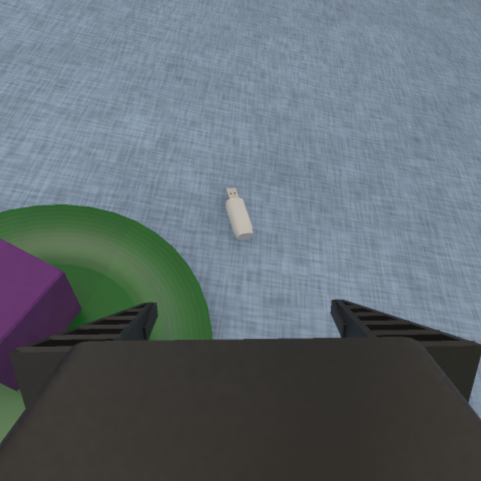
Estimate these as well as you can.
Along the tool axis, point (x=257, y=127) sits beyond the tool tip by 0.22 m.
Measured sideways from the fingers, the position of point (x=88, y=188) is 0.12 m to the left.
The gap from the gripper tips to the plug is around 0.11 m.
Aligning the claw with point (x=257, y=127) in the gripper's own frame takes 0.01 m to the right and 0.08 m up.
